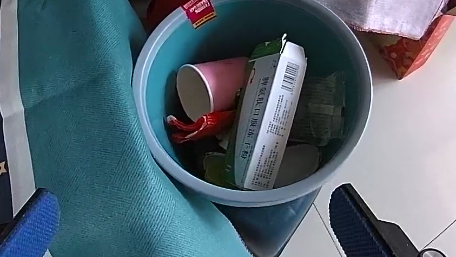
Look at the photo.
Perspective aside, which is larger in reality, the trash bin @ (254, 15) or the pink paper cup?
Answer: The trash bin
As seen in the frame, should the pink paper cup be carried up or down to reach the trash bin @ (254, 15)?
Answer: Up
what's the camera-frame offset from the red label @ (200, 11) to the pink paper cup @ (209, 87) (left/right, up/down, forward/back)? Measure in cm. Roughly is fine.
Answer: Right by 1 centimeter, down by 8 centimeters, back by 0 centimeters
